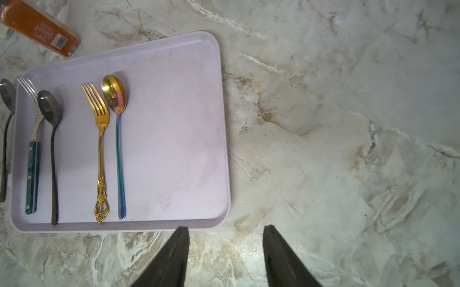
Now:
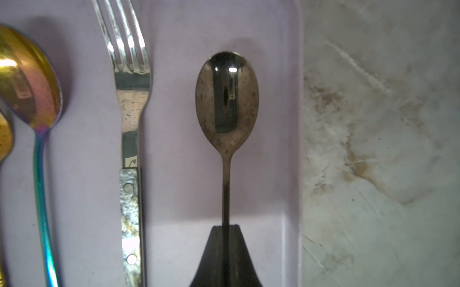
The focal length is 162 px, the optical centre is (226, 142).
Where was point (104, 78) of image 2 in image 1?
[141, 90]
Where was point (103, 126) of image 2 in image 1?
[141, 109]
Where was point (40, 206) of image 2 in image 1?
[117, 145]
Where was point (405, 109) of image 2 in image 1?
[293, 79]
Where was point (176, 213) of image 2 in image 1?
[170, 146]
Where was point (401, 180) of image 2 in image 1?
[297, 120]
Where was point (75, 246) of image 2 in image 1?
[128, 164]
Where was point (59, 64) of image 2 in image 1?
[125, 87]
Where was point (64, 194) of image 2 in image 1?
[125, 140]
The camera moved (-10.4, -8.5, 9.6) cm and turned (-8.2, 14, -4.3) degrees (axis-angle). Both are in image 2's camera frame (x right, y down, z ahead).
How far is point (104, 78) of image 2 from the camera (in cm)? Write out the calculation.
Match in image 1: (141, 90)
Lens distortion: small
With the camera's turn undone = (141, 90) rotated by (8.2, -14, 4.3) degrees = (79, 40)
Shift in y = 40 - 78 = -38 px
Pixels from centre = 40 - 142 = -102 px
Depth = (focal length * move down - pixels from centre * move ahead) / shift = (162 * (-8.5) - (-102) * 9.6) / (-38) = (-1377 - (-979.2)) / (-38) = -397.8 / (-38) = 10.5 cm
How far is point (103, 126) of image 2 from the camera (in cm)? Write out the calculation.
Match in image 1: (141, 109)
Lens distortion: small
With the camera's turn undone = (141, 109) rotated by (8.2, -14, 4.3) degrees = (80, 65)
Shift in y = 65 - 126 = -61 px
Pixels from centre = 65 - 142 = -77 px
Depth = (focal length * move down - pixels from centre * move ahead) / shift = (162 * (-8.5) - (-77) * 9.6) / (-61) = (-1377 - (-739.2)) / (-61) = -637.8 / (-61) = 10.5 cm
